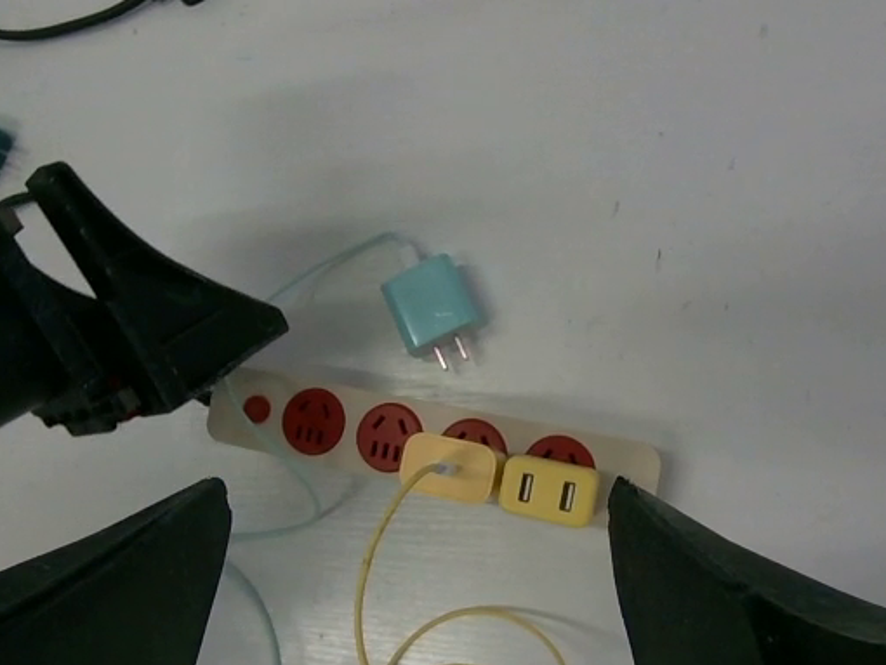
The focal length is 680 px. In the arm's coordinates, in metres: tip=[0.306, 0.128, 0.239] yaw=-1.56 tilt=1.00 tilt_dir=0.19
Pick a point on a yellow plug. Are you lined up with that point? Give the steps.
Yellow plug: pixel (548, 490)
Spot straight below the gripper: (525, 489)
Offset right in the image ≈ 0.009 m
Offset up in the image ≈ -0.001 m
Image right, in the arm's axes = (cos(yaw), sin(yaw)) = (cos(-1.56), sin(-1.56)) = (0.011, -1.000)
Image up, in the arm's axes = (-sin(yaw), cos(yaw)) = (1.000, 0.011)
Move = offset right × image right + offset up × image up = 0.009 × (0.011, -1.000) + (-0.001) × (1.000, 0.011) = (-0.001, -0.009) m
Target = tip + move = (0.306, 0.128) + (-0.001, -0.009) = (0.305, 0.119) m
Distance to move = √((-0.001)² + (-0.009)²) = 0.009 m
Lined up (within 0.02 m)? 0.009 < 0.02, so yes
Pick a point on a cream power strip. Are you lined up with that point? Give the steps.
Cream power strip: pixel (343, 426)
Spot straight below the gripper: (525, 489)
Offset right in the image ≈ -0.107 m
Offset up in the image ≈ 0.033 m
Image right, in the arm's axes = (cos(yaw), sin(yaw)) = (cos(-1.56), sin(-1.56)) = (0.011, -1.000)
Image up, in the arm's axes = (-sin(yaw), cos(yaw)) = (1.000, 0.011)
Move = offset right × image right + offset up × image up = -0.107 × (0.011, -1.000) + 0.033 × (1.000, 0.011) = (0.032, 0.107) m
Target = tip + move = (0.306, 0.128) + (0.032, 0.107) = (0.338, 0.235) m
Distance to move = √(0.032² + 0.107²) = 0.112 m
Lined up (within 0.02 m)? 0.112 ≥ 0.02, so no
